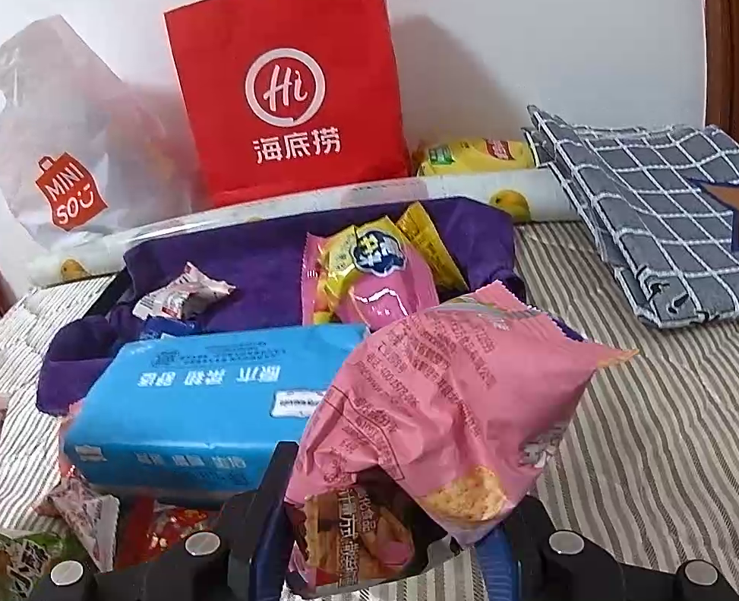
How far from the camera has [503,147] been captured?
51.2 cm

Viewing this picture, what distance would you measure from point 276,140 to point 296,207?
0.087 metres

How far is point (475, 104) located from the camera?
1.812ft

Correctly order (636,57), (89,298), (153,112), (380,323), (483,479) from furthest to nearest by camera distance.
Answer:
(153,112) > (636,57) > (89,298) > (380,323) > (483,479)

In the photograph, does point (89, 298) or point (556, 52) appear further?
point (556, 52)

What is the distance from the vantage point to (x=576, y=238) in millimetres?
406

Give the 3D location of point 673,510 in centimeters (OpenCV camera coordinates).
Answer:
(14.4, 9.7, 17.0)

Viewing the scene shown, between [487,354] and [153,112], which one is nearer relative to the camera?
[487,354]

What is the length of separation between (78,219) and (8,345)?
169 millimetres

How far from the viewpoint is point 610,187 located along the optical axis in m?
0.342

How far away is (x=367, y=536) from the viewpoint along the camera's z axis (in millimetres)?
85

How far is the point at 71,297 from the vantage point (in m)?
0.465

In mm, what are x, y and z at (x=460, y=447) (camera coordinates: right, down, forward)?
(16, 26, 79)

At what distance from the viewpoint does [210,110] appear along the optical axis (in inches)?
17.73

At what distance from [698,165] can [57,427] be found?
65.1 cm

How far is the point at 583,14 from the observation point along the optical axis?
1.549ft

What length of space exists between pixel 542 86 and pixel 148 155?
0.488 m

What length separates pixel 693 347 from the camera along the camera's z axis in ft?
0.850

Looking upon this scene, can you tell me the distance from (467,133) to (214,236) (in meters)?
0.343

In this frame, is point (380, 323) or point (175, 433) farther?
point (380, 323)

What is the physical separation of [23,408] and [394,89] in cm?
44.6

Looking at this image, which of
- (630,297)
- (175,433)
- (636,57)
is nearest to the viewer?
(175,433)

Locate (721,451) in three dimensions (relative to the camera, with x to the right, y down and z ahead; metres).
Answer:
(0.190, 0.078, 0.189)
